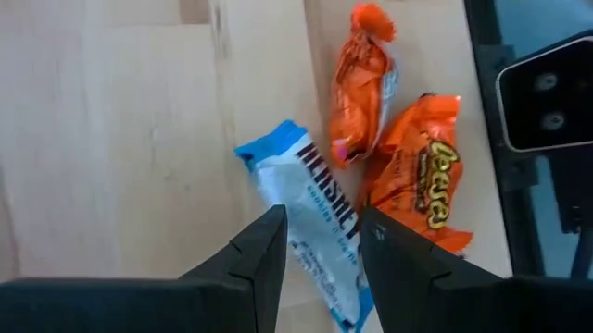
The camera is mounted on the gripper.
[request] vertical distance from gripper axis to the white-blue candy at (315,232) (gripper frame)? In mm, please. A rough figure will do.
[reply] 7 mm down
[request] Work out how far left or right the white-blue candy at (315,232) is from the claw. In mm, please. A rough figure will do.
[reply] 4 mm to the left
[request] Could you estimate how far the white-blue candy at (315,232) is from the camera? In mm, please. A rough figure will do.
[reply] around 116 mm
